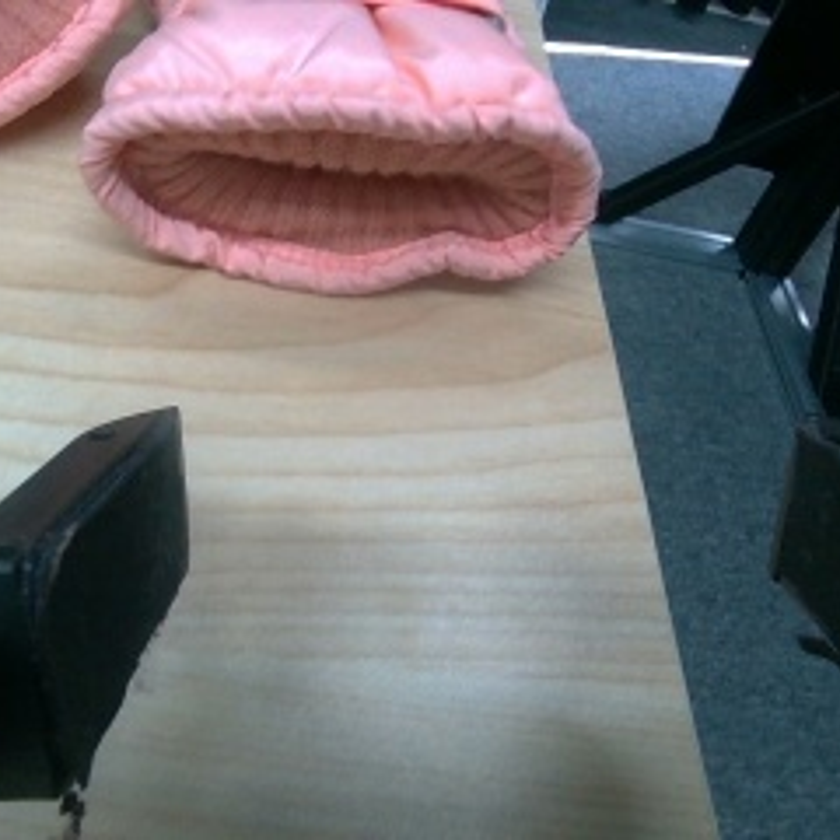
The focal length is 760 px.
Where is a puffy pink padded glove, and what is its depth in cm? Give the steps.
Pixel: (337, 148)
Endpoints: (85, 147), (589, 147)
Size in pixels = 589 − 85 = 504 px
Actual size ≈ 9.3 cm
Distance = focal length × actual size ÷ size in pixels = 760 × 9.3 ÷ 504 = 14.0 cm
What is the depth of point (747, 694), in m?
0.789
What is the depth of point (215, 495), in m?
0.131
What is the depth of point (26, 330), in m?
0.145
